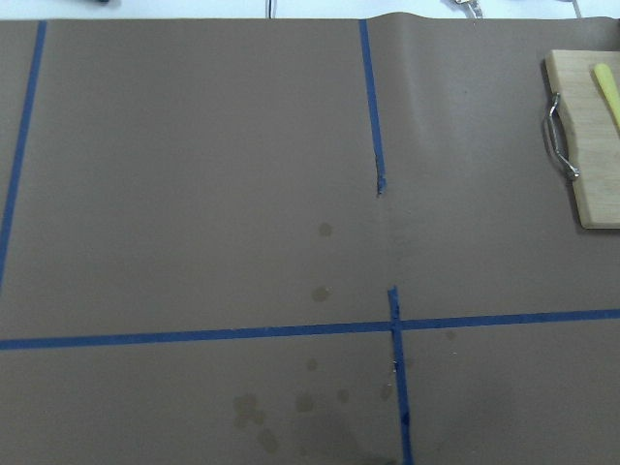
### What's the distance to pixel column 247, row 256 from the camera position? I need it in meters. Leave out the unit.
0.438

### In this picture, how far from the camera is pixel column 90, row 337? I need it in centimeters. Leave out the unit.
39.7

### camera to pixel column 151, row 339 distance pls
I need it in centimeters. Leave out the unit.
40.3

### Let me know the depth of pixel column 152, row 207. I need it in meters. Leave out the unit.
0.443

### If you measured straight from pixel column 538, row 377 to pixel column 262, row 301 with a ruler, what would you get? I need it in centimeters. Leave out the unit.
27.5

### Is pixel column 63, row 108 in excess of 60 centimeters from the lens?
no

